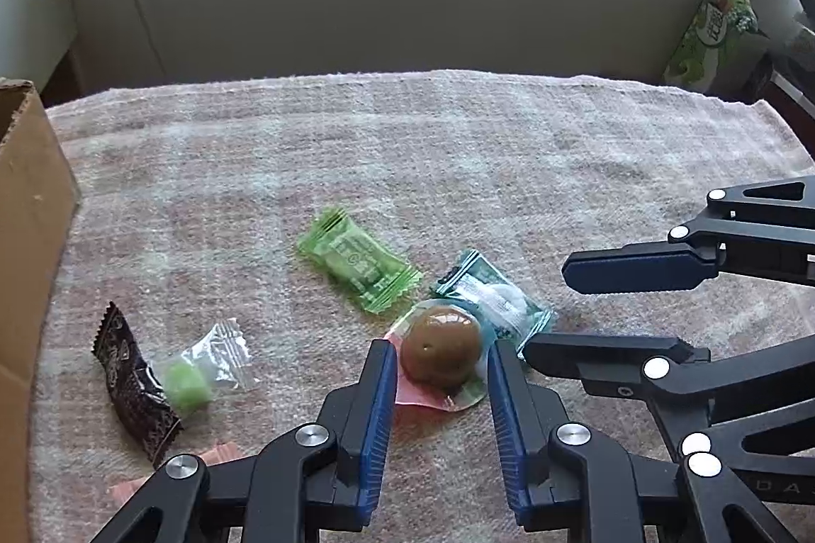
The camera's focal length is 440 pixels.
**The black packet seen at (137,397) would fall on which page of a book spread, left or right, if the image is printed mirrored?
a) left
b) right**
b

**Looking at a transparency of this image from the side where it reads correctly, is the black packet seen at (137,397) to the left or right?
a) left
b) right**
a

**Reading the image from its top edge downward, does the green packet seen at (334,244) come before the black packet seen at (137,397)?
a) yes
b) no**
a

